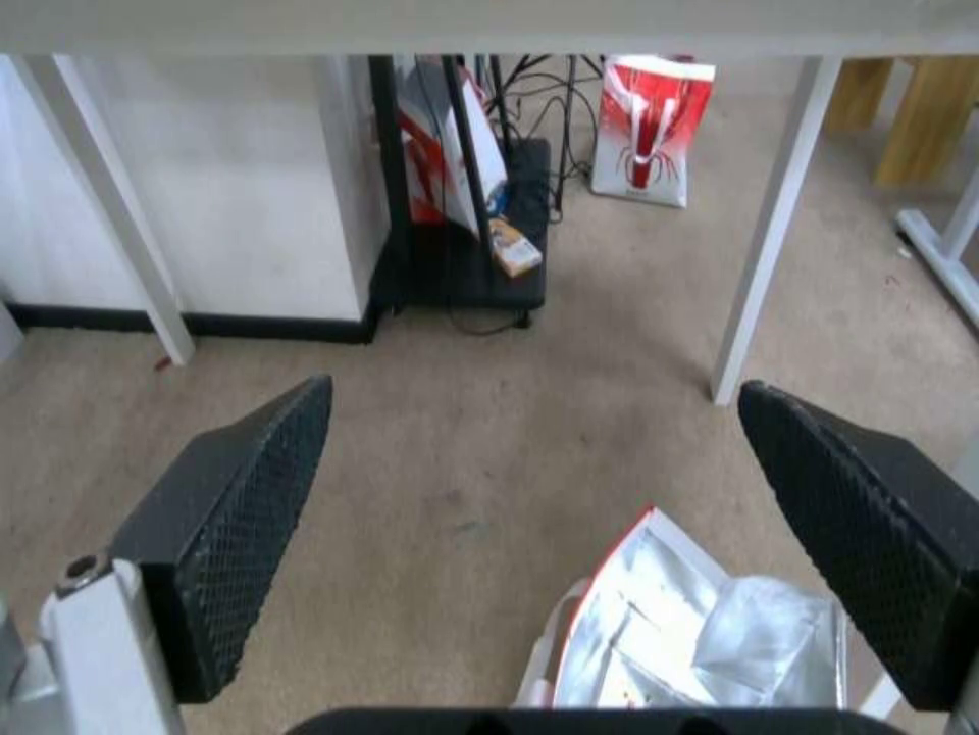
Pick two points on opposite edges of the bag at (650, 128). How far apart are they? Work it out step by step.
True size ≈ 26.4 cm
Edges: (600, 120), (693, 135)
Size in pixels = √((693 − 600)² + (135 − 120)²) = 94 px
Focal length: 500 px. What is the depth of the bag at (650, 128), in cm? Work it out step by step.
Distance = focal length × true size ÷ size in pixels = 500 × 26.4 ÷ 94 = 140.4 cm
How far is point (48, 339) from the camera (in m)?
1.224
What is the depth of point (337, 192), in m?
0.994
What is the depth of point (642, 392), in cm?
107.4
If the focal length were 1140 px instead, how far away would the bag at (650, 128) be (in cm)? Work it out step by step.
Distance = focal length × true size ÷ size in pixels = 1140 × 26.4 ÷ 94 = 320.2 cm
